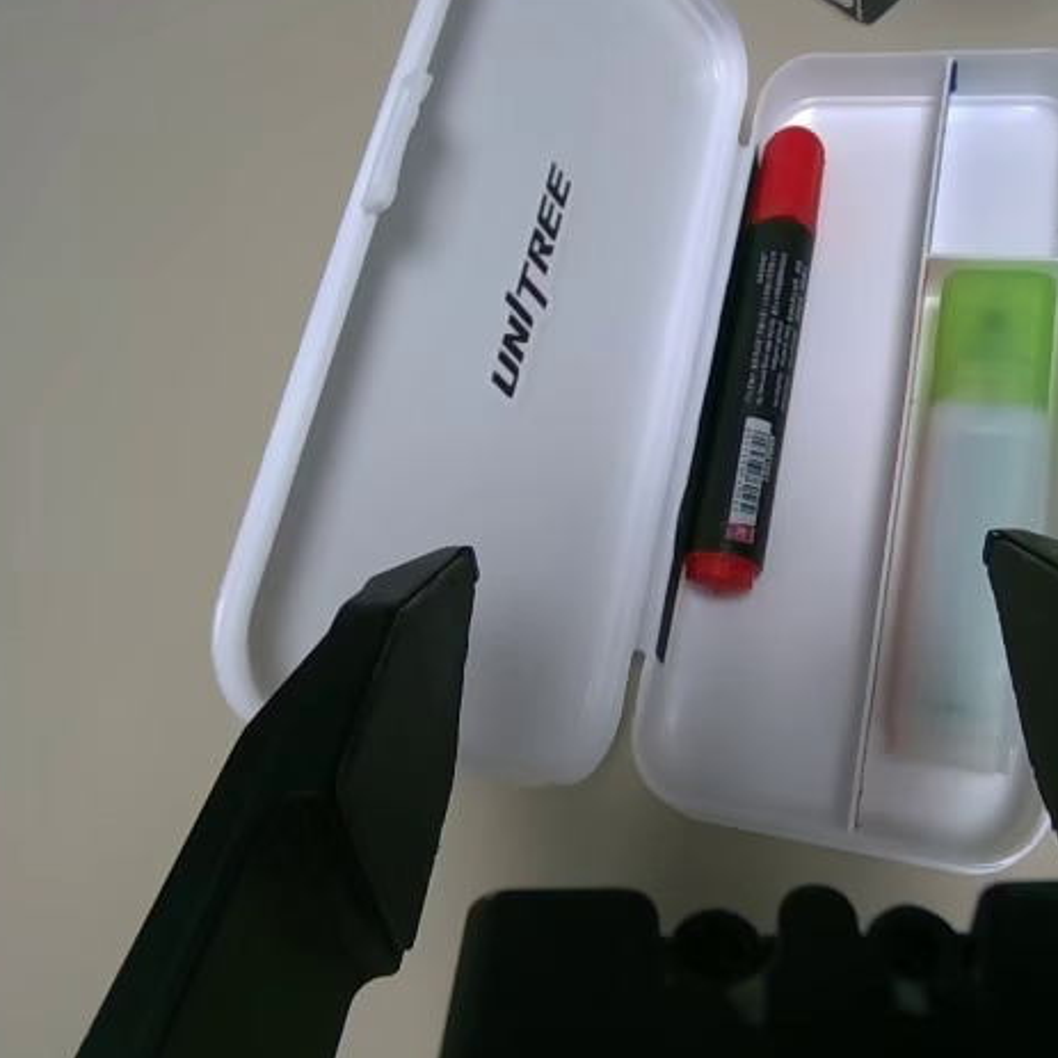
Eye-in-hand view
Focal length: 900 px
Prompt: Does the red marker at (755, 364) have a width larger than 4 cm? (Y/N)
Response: N

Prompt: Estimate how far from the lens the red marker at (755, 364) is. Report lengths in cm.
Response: 21.1 cm

